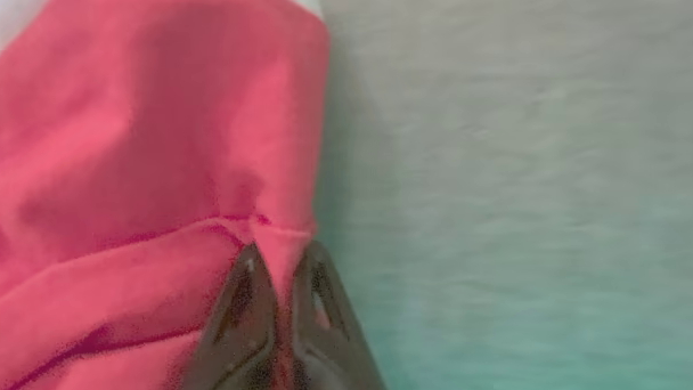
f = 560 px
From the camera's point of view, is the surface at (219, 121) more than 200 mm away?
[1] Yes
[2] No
2
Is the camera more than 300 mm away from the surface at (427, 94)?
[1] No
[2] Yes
1
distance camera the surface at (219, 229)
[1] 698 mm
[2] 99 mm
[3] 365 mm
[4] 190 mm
2
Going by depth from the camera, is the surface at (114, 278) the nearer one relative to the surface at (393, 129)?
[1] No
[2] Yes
2
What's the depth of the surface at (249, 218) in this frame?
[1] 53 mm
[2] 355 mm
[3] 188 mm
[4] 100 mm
4
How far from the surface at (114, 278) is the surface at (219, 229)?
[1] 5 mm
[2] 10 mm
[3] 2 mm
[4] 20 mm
4
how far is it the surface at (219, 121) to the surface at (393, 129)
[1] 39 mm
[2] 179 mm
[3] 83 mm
1
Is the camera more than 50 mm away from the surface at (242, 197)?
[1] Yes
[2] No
1
